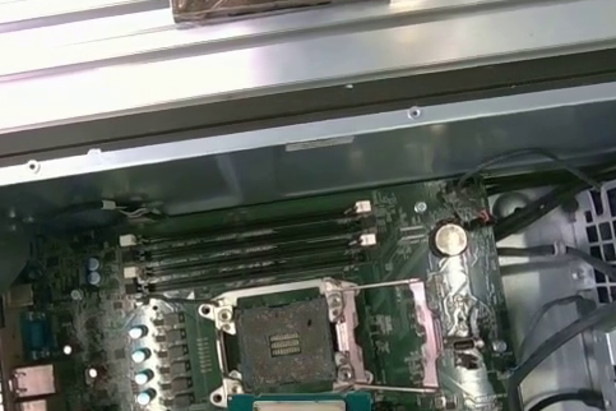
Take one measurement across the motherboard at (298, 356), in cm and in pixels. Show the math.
Actual size ≈ 30.3 cm
Opposite edges: (10, 380), (507, 339)
Size in the image = √((507 − 10)² + (380 − 339)²) = 499 px
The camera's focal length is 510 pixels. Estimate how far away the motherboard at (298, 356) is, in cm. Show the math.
Depth = focal length × actual size ÷ size in the image = 510 × 30.3 ÷ 499 = 31.0 cm
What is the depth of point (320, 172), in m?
0.276
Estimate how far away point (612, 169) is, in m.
0.305
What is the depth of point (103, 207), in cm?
28.5
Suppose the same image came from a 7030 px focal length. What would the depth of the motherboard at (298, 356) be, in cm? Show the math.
Depth = focal length × actual size ÷ size in the image = 7030 × 30.3 ÷ 499 = 426.9 cm
